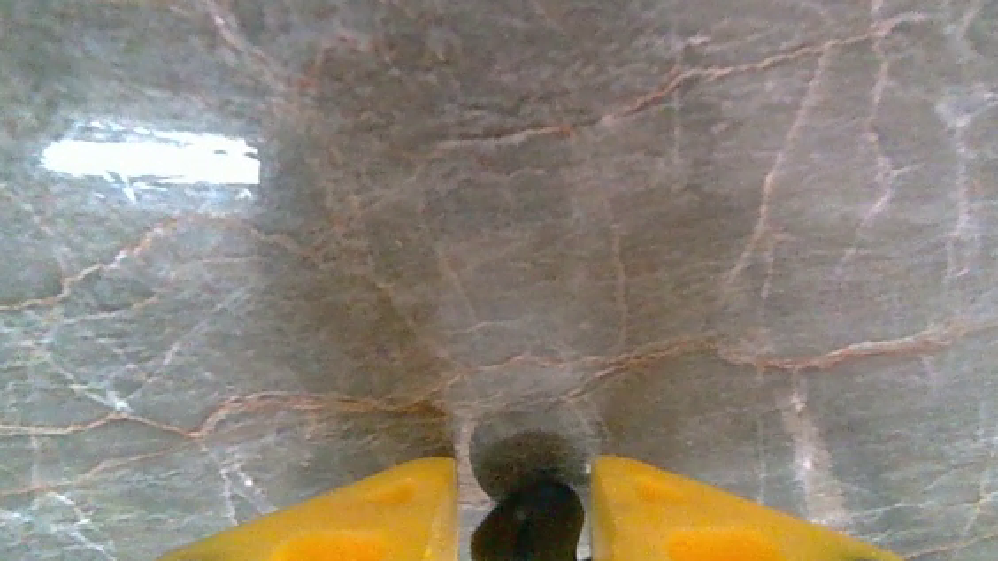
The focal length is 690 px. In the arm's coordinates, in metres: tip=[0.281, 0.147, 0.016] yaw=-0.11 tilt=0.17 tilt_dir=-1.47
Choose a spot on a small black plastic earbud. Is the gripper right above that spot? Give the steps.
Small black plastic earbud: pixel (522, 547)
Going straight down, the gripper lands at: (526, 488)
Error right in the picture ≈ -0.001 m
Error up in the picture ≈ -0.001 m
Picture right, in the arm's axes = (cos(yaw), sin(yaw)) = (cos(-0.11), sin(-0.11)) = (0.994, -0.110)
Picture up, in the arm's axes = (-sin(yaw), cos(yaw)) = (0.110, 0.994)
Move = error right · picture right + error up · picture up = -0.001 · (0.994, -0.110) + (-0.001) · (0.110, 0.994) = (-0.001, -0.001) m
Target = tip + move = (0.281, 0.147) + (-0.001, -0.001) = (0.280, 0.146) m
Distance to move = √((-0.001)² + (-0.001)²) = 0.001 m
Lined up (within 0.02 m)? 0.001 < 0.02, so yes
